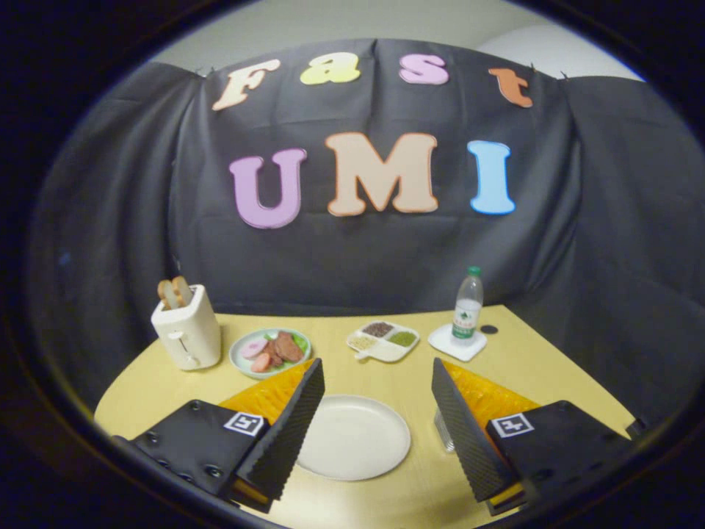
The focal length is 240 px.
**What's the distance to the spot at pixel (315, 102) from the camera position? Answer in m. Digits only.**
0.71

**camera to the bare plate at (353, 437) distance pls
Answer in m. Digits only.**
0.29

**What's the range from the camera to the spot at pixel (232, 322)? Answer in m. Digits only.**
0.70

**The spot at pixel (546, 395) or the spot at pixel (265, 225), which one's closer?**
spot at pixel (546, 395)

